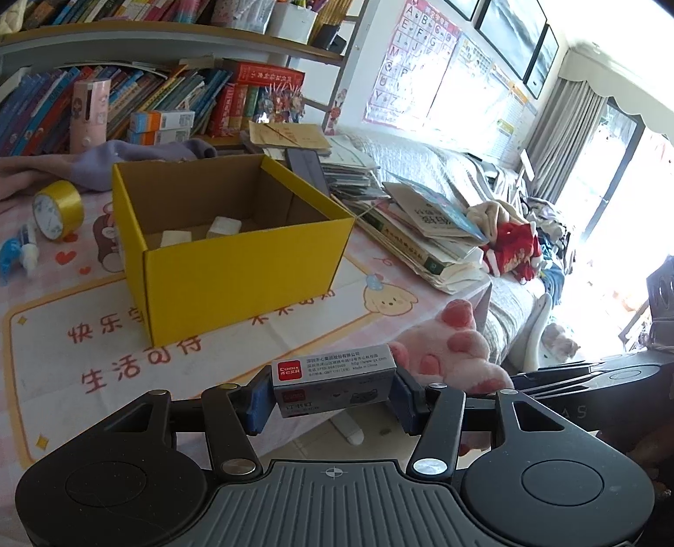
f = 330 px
the spot at pixel [499, 253] distance to camera ... 157 cm
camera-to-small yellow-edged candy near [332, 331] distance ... no small yellow-edged candy visible
pixel of the open yellow cardboard box ... [233, 271]
viewer distance to the spot at pixel [577, 86] ... 234 cm
